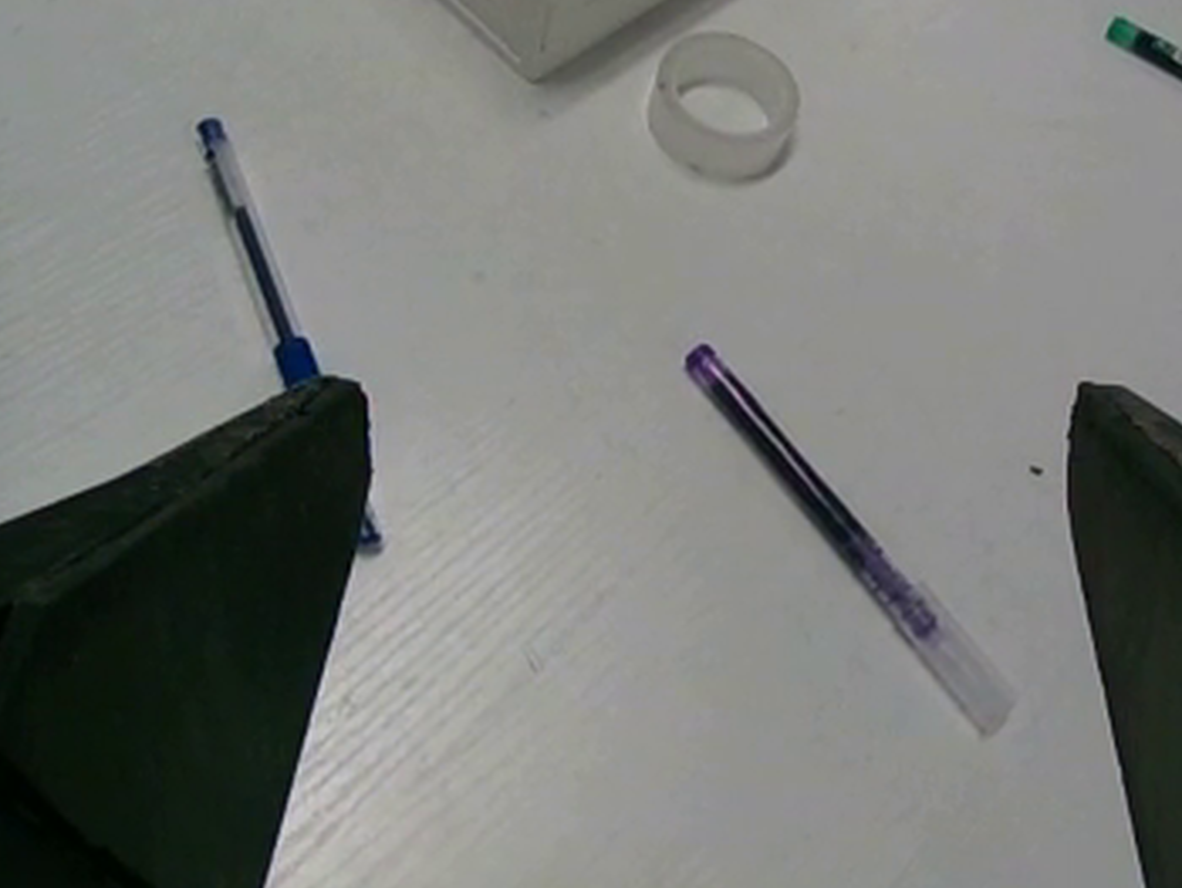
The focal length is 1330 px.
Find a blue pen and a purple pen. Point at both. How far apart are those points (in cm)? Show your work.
Blue pen: at (278, 302), depth ≈ 39.0 cm
Purple pen: at (930, 629), depth ≈ 39.0 cm
Offset across the image ≈ 21.5 cm
Depth offset = 39.0 − 39.0 = 0.0 cm
Distance = √(offset across the image² + depth offset²) = √(21.5² + 0.0²) = 21.5 cm
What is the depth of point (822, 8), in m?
0.52
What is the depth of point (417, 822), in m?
0.33
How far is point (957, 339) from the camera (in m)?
0.45
